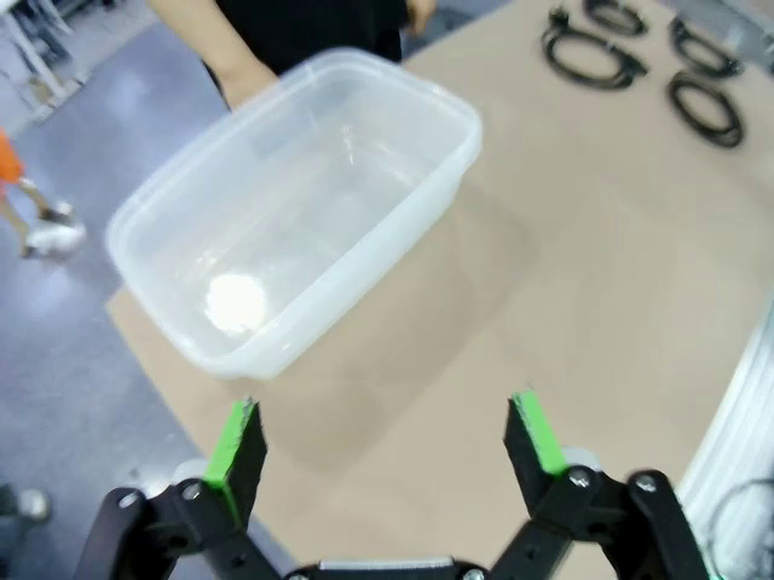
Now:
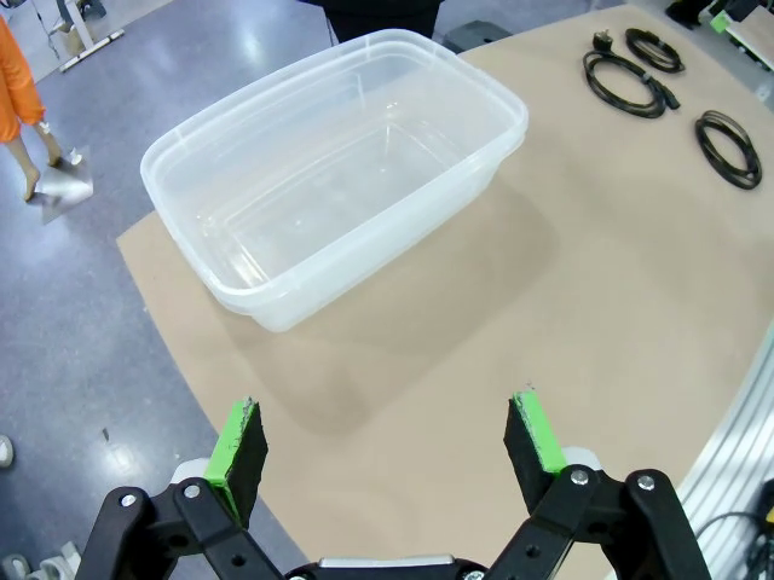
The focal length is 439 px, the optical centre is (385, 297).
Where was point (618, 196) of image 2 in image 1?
[593, 181]
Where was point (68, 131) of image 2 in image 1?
[51, 182]
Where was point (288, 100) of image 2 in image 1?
[243, 143]
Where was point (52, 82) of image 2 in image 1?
[27, 135]
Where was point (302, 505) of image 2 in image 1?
[314, 540]
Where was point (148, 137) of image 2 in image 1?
[130, 174]
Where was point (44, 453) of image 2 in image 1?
[79, 501]
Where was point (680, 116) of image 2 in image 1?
[650, 81]
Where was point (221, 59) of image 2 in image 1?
[191, 85]
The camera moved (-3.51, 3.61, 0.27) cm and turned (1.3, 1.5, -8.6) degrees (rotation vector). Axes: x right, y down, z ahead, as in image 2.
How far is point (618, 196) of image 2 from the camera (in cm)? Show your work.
In image 1: (593, 181)
Lens distortion: too large to triangulate
Depth: about 49.0 cm
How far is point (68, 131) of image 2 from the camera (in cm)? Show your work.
In image 1: (51, 182)
Lens distortion: too large to triangulate
Depth: about 176.1 cm
